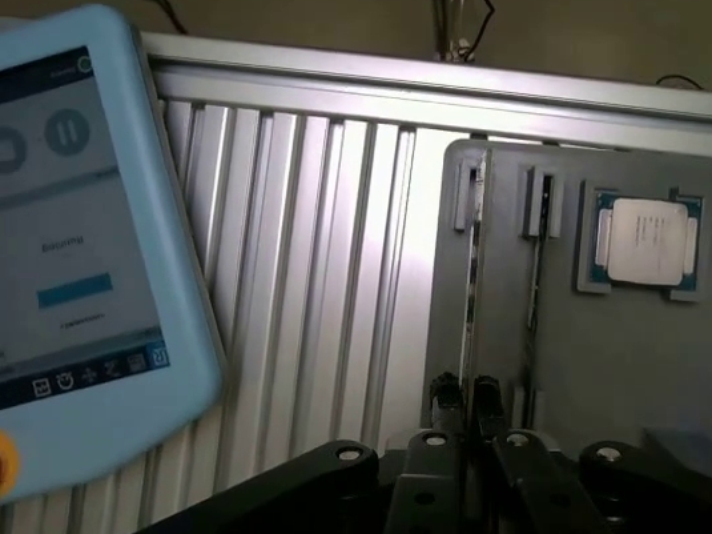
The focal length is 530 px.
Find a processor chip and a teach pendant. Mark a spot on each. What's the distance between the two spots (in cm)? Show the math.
Processor chip: at (648, 244), depth ≈ 26.0 cm
Teach pendant: at (131, 316), depth ≈ 25.2 cm
Gap in the image plane ≈ 25.7 cm
Depth gap = 26.0 - 25.2 = 0.8 cm
Straight-line distance = √(gap in the image plane² + depth gap²) = √(25.7² + 0.8²) = 25.7 cm
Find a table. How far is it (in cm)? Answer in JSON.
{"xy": [301, 249], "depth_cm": 28.5}
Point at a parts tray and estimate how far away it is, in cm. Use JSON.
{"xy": [595, 356], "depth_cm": 27.3}
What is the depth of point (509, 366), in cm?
27.4
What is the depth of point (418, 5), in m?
1.164
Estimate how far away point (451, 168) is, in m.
0.282
